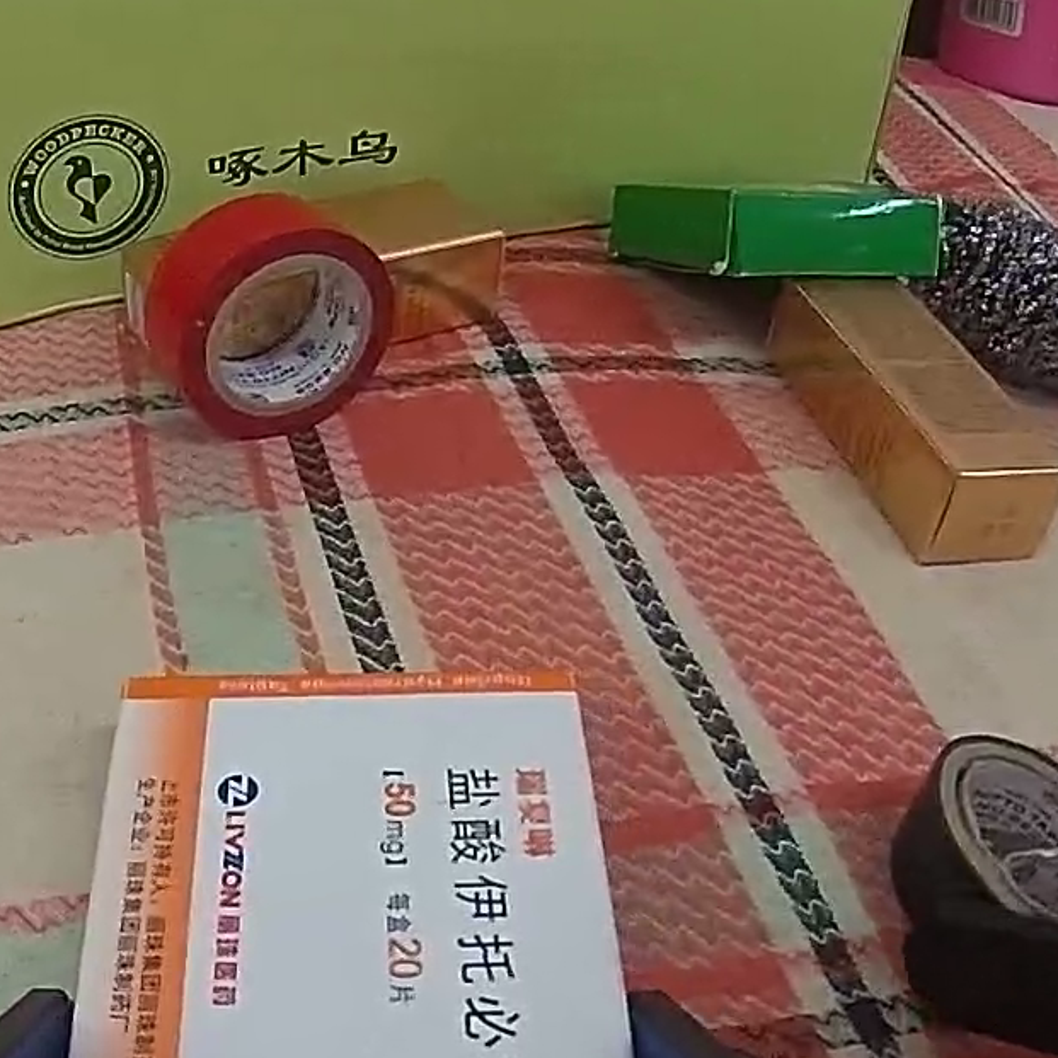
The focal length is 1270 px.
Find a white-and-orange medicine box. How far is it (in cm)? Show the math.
Position in the image: (363, 1000)
Edge pixels: (72, 1025), (629, 1035)
Span in the image = sqrt((629 - 72)**2 + (1035 - 1025)**2) = 557 px
True span ~ 6.2 cm
Distance = focal length * true span / span in the image = 1270 * 6.2 / 557 = 14.1 cm
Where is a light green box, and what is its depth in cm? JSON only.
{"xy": [363, 63], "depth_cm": 25.9}
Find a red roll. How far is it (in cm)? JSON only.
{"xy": [217, 302], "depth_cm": 22.5}
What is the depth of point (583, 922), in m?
0.145
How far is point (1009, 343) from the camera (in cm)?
27.1
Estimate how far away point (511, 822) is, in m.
0.155
